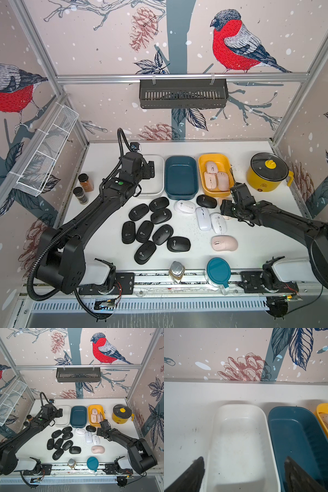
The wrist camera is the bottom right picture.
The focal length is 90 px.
How far back from the lens is the empty white bin near 241,410 in cm?
~31.8 centimetres.

At what distance from the camera does the surface at 236,487 appear in cm?
~24.5 centimetres.

For my depth test, please say which of the surface at 288,445 and the surface at 223,350 is the farther object.
The surface at 223,350.

Does the surface at 219,484 appear closer to the camera than the surface at 290,334 in this picture?
Yes.

camera to the surface at 212,389 distance pls
(Unit: cm)
~40.6 centimetres.

Is the surface at 189,390 less than 30 centimetres away from where the picture was taken?
No.

